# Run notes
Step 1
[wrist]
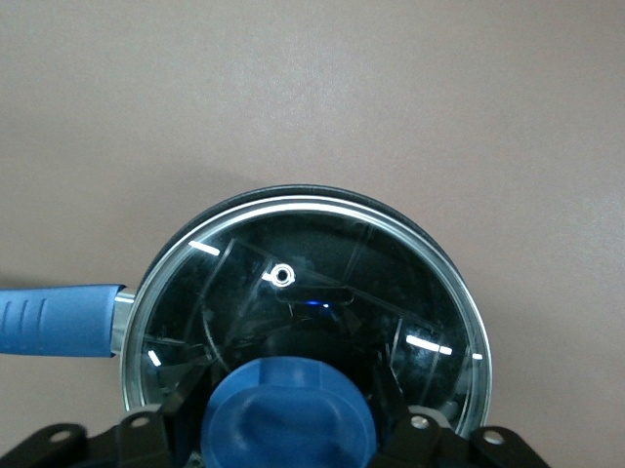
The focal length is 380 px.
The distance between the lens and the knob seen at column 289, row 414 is 12.1 cm.
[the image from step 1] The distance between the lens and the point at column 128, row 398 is 16.2 cm.
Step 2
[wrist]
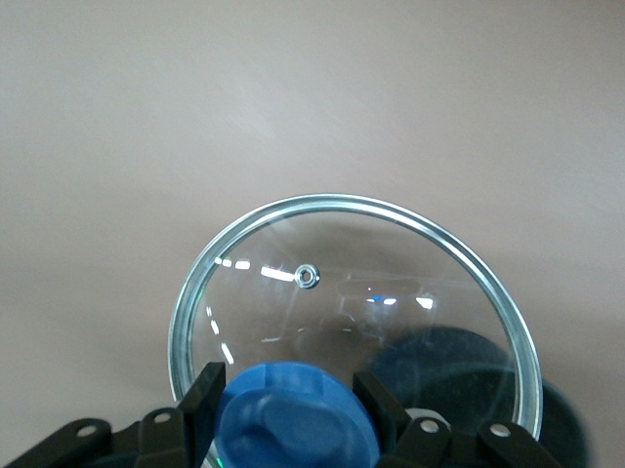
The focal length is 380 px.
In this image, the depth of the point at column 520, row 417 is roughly 18.5 cm.
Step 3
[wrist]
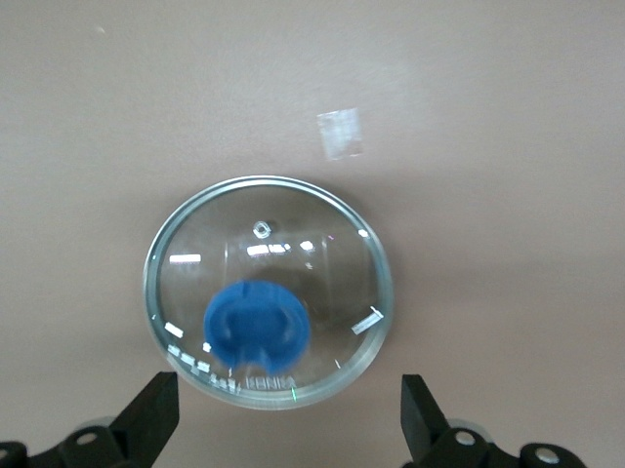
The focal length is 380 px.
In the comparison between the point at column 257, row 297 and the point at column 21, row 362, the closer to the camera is the point at column 257, row 297.
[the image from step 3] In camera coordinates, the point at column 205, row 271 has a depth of 26.7 cm.
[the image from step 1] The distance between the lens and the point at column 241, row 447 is 12.1 cm.
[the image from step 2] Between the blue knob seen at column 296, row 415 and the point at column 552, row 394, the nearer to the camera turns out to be the blue knob seen at column 296, row 415.
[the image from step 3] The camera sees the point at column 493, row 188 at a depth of 25.6 cm.
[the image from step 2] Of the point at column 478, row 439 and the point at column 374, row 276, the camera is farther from the point at column 374, row 276.
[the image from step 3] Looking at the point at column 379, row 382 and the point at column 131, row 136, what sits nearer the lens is the point at column 131, row 136.
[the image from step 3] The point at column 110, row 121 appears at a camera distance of 24.3 cm.
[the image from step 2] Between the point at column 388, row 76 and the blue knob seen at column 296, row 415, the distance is 25.8 cm.
